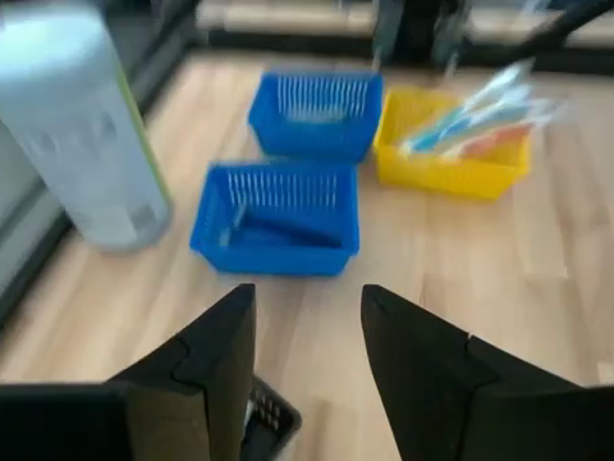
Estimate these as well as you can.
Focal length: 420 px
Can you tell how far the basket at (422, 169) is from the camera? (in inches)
Roughly 18.1 in from the viewpoint.

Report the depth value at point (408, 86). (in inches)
I'd say 24.1 in.

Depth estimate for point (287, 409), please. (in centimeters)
It's roughly 29.4 cm from the lens.

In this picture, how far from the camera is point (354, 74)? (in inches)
Around 21.0 in.

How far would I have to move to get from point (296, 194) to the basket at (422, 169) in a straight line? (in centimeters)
~13.9 cm

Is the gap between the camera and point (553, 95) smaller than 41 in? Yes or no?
Yes.

